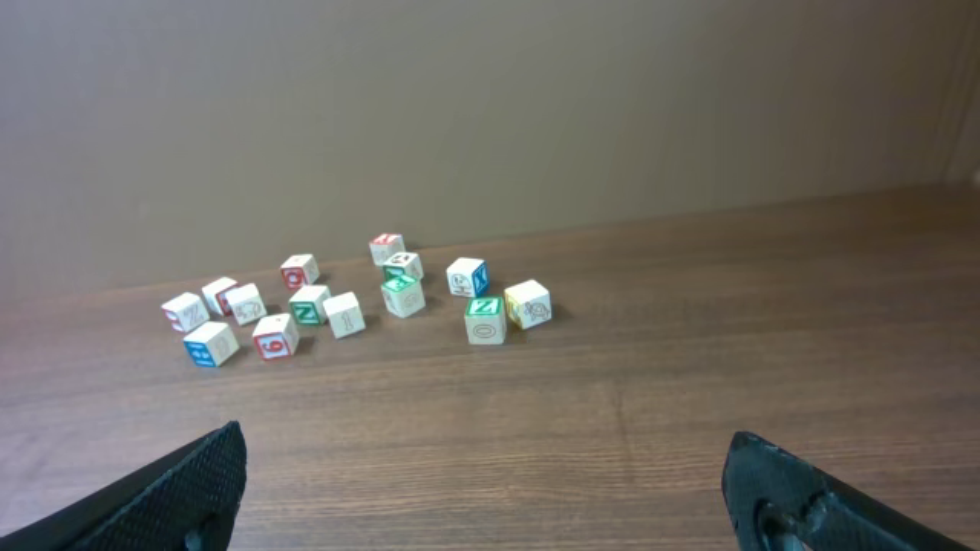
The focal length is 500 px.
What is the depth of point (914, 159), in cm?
58.0
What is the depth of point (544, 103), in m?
0.557
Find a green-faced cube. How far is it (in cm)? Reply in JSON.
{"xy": [484, 308], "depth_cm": 43.0}
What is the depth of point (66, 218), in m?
0.629
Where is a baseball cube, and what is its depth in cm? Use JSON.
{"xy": [186, 311], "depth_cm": 53.0}
